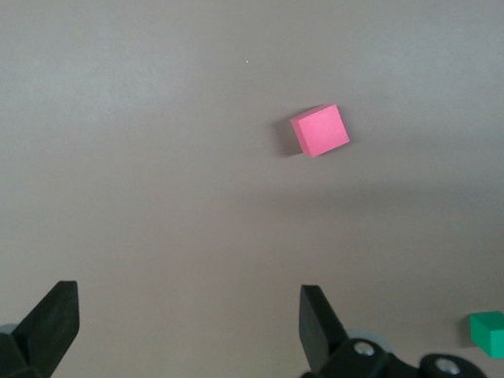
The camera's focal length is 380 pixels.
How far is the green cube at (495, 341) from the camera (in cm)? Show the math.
True span ≈ 7.4 cm
Opposite edges: (495, 312), (495, 358)
Apparent span = 358 - 312 = 46 px
Distance = focal length * true span / apparent span = 380 * 7.4 / 46 = 61.1 cm
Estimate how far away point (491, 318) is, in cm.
63.1
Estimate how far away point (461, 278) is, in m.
0.64
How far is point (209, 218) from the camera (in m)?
0.63
